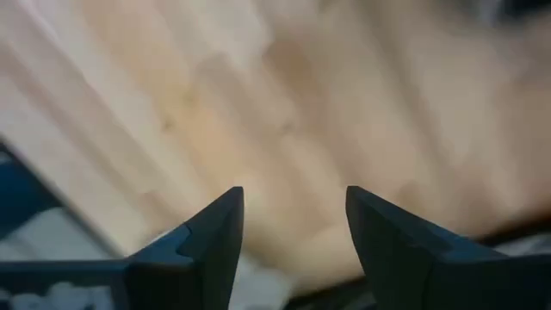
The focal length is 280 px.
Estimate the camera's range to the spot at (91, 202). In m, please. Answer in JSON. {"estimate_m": 0.341}
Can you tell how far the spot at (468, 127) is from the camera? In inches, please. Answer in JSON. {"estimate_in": 9.8}
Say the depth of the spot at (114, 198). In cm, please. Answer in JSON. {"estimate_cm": 33.4}
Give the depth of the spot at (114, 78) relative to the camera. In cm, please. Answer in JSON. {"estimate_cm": 26.9}
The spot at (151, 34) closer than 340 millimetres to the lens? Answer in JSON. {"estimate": true}
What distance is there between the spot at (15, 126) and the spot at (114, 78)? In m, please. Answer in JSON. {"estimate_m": 0.143}
